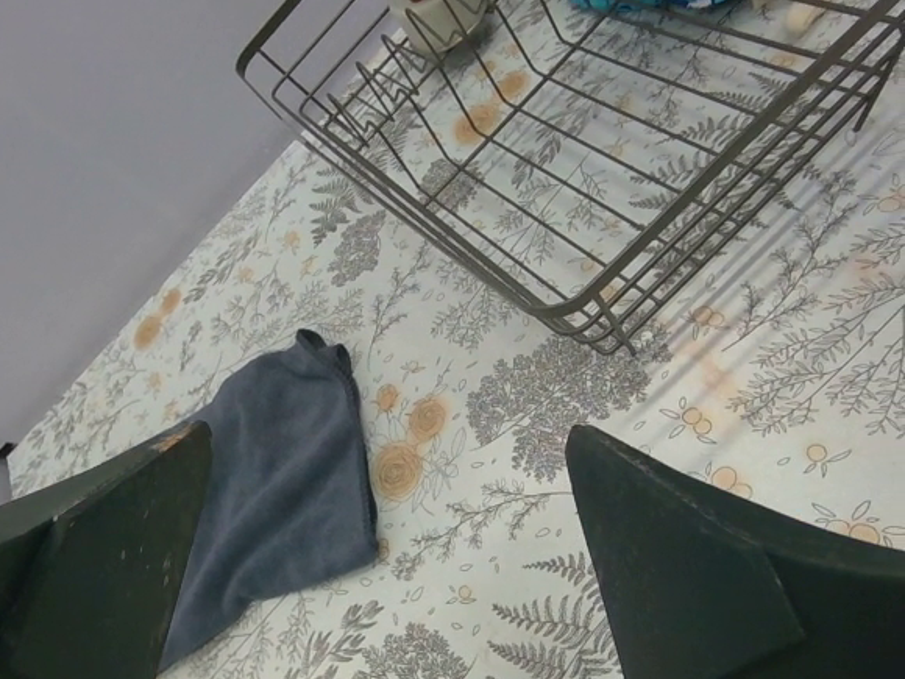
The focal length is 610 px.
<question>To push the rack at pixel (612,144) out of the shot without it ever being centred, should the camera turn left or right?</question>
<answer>Left</answer>
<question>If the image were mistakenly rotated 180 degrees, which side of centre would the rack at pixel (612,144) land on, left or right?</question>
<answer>Left</answer>
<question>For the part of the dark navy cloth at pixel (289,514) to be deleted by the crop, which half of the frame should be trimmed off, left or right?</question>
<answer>Left</answer>
